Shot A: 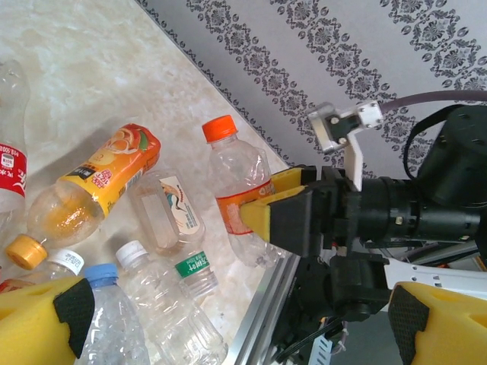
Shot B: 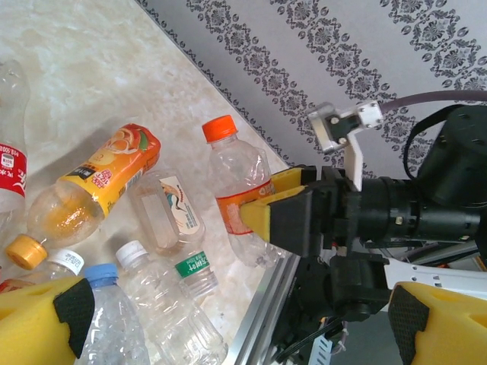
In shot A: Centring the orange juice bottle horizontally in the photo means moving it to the right.
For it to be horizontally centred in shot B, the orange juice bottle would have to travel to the right.
